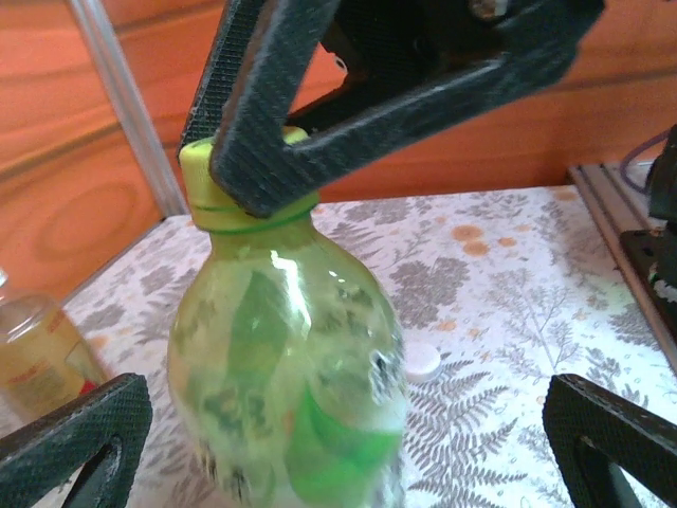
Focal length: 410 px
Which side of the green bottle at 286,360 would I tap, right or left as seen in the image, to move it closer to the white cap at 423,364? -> left
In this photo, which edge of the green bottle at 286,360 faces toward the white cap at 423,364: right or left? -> right
